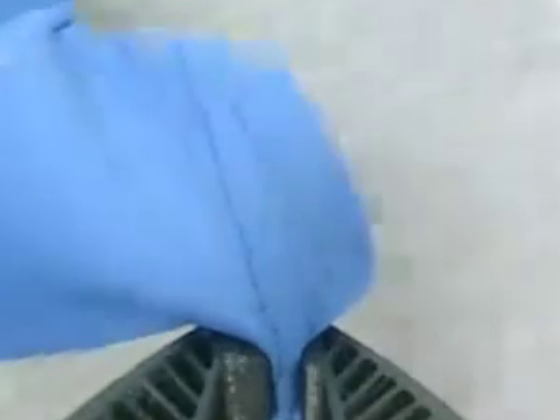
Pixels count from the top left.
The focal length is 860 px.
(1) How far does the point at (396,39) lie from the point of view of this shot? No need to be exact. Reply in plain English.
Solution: From the look of it, the point at (396,39) is 37 cm from the camera.
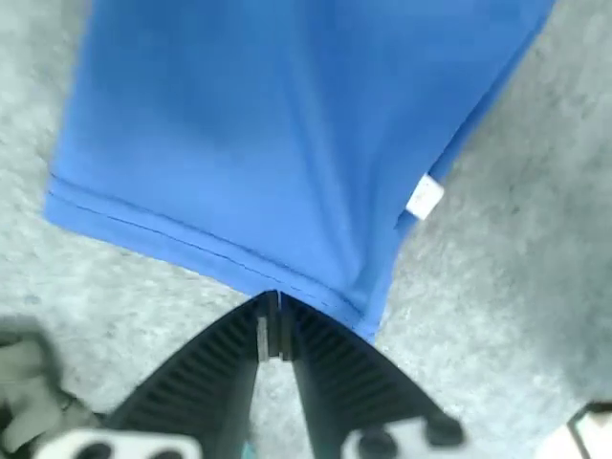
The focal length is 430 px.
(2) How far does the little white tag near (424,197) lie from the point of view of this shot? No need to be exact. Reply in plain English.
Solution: From the look of it, the little white tag near (424,197) is 18 cm from the camera.
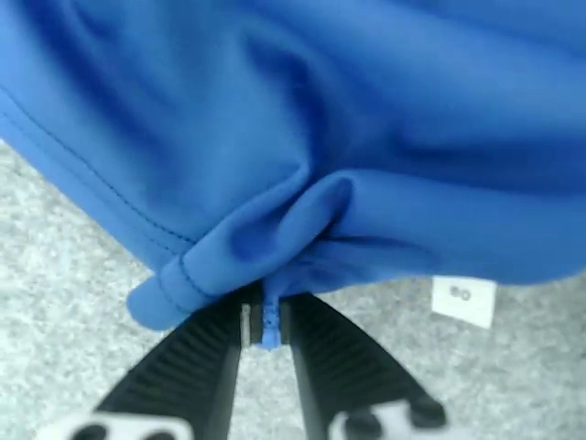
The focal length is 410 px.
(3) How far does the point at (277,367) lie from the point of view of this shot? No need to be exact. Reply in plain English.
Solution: From the look of it, the point at (277,367) is 13 cm from the camera.
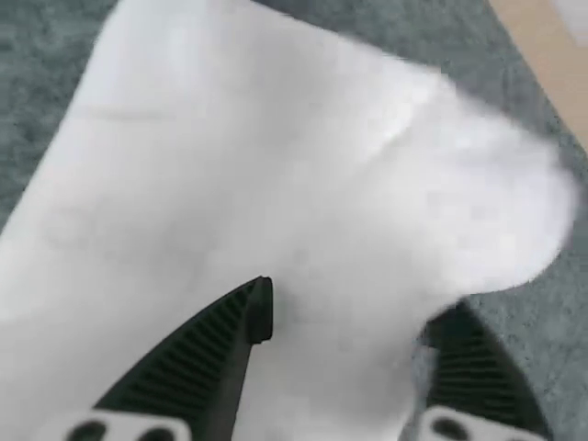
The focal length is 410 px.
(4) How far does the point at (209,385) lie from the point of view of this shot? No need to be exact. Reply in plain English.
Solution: From the look of it, the point at (209,385) is 9 cm from the camera.
